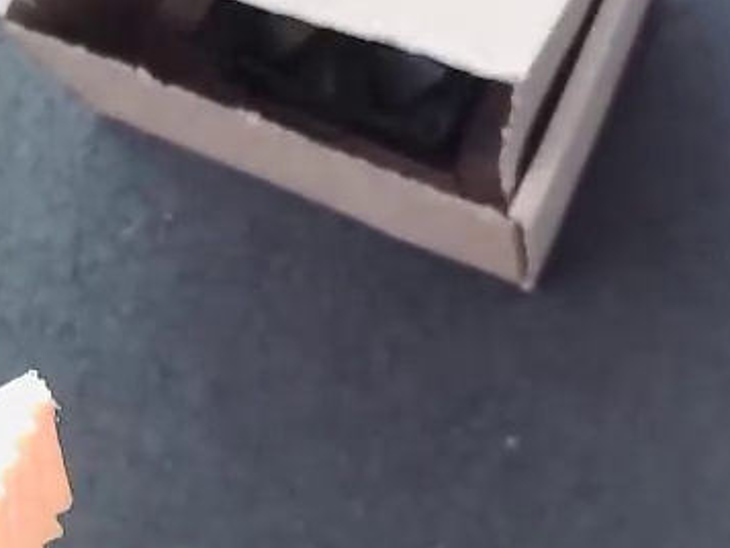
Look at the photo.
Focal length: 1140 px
the surface at x=645, y=160 distance from viewpoint	367 mm
the surface at x=630, y=268 depth from viewpoint	361 mm
line length the surface at x=630, y=268 to the surface at x=117, y=209	178 mm
